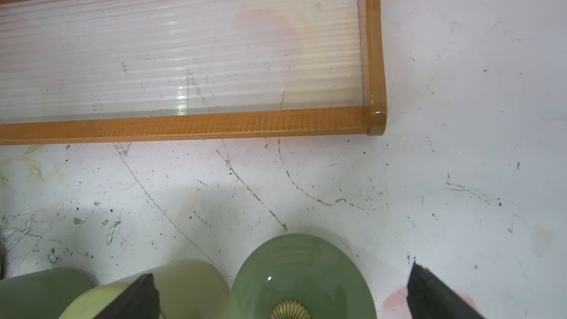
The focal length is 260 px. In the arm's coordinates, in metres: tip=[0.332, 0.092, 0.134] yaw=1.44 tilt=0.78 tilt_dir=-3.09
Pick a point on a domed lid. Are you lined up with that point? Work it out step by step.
Domed lid: pixel (298, 271)
Going straight down, the gripper lands at: (297, 266)
Gap right in the picture ≈ 0.000 m
Gap up in the picture ≈ -0.003 m
Picture right, in the arm's axes = (cos(yaw), sin(yaw)) = (cos(1.44), sin(1.44)) = (0.130, 0.991)
Picture up, in the arm's axes = (-sin(yaw), cos(yaw)) = (-0.991, 0.130)
Move = gap right × picture right + gap up × picture up = 0.000 × (0.130, 0.991) + (-0.003) × (-0.991, 0.130) = (0.003, 0.000) m
New position = tip + move = (0.332, 0.092) + (0.003, 0.000) = (0.335, 0.092) m
Distance to move = √(0.003² + 0.000²) = 0.003 m
Lined up (within 0.02 m)? 0.003 < 0.02, so yes
